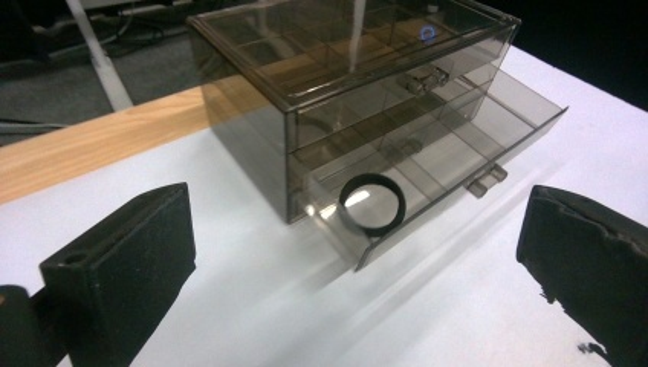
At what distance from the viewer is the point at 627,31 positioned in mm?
582

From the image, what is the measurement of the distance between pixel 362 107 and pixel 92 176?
22.1 cm

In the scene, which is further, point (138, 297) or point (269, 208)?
point (269, 208)

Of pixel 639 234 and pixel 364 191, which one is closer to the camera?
pixel 639 234

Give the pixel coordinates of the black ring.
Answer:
(372, 204)

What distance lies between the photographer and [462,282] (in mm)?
229

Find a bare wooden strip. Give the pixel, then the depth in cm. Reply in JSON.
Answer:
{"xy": [100, 141], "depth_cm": 31.7}

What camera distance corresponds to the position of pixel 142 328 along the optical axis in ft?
0.222

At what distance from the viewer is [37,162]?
295 millimetres

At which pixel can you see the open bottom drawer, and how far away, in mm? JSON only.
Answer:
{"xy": [451, 164], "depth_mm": 303}

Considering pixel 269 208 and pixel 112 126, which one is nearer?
pixel 269 208

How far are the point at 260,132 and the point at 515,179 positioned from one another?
233 millimetres

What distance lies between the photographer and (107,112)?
4.112 feet

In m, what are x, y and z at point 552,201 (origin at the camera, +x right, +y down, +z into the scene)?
(0.054, 0.004, 0.077)

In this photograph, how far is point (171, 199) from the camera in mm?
79

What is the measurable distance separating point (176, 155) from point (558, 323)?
0.312 metres

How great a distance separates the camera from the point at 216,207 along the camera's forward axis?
0.254 meters

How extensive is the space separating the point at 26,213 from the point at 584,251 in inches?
12.52

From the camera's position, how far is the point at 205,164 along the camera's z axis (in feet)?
0.921

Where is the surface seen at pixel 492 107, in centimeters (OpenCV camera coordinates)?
(16.4, -7.2, 31.7)
